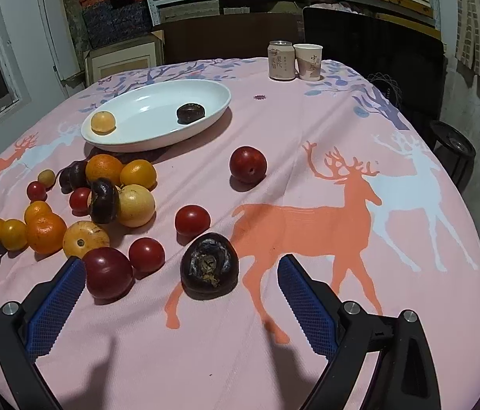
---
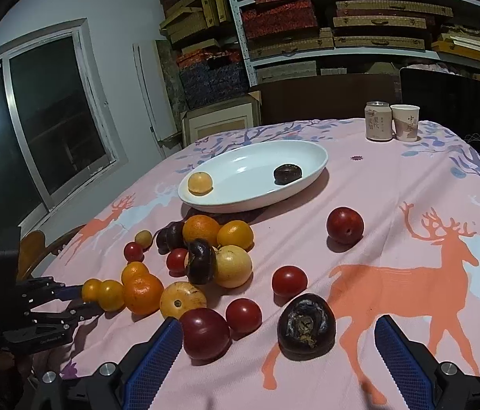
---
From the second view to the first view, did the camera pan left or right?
right
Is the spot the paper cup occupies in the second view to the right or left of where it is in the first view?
right
